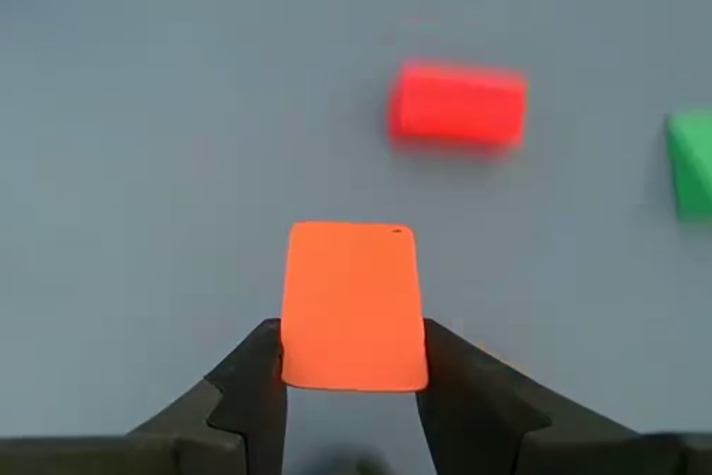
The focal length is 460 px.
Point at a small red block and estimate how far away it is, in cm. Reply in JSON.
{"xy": [457, 105], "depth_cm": 22.2}
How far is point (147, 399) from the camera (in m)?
0.233
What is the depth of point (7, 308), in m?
0.229
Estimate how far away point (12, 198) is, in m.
0.231
